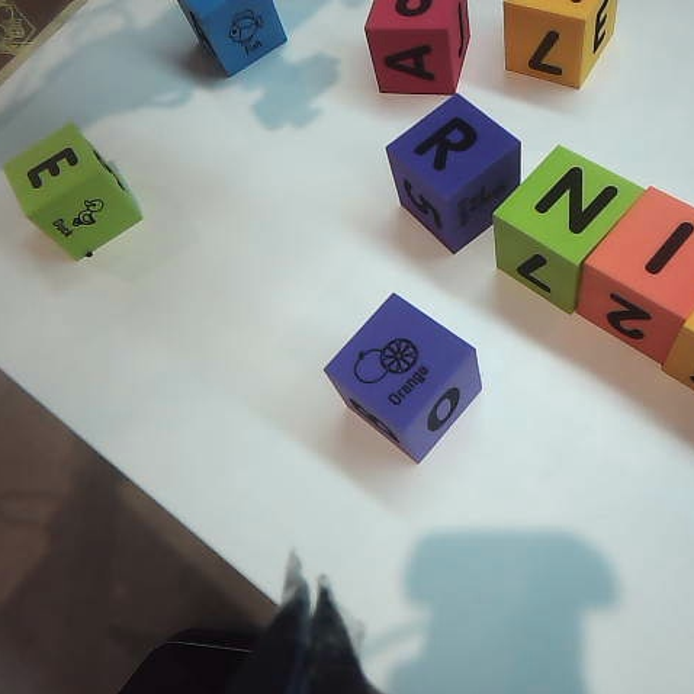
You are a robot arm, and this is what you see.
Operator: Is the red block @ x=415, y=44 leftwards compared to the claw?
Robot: No.
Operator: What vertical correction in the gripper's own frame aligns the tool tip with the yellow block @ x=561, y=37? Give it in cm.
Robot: Move 3 centimetres up.
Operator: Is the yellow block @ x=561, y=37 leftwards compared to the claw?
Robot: No.
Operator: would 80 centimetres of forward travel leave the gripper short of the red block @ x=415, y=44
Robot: No.
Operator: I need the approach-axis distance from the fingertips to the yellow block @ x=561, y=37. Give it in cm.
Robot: Estimated 36 centimetres.
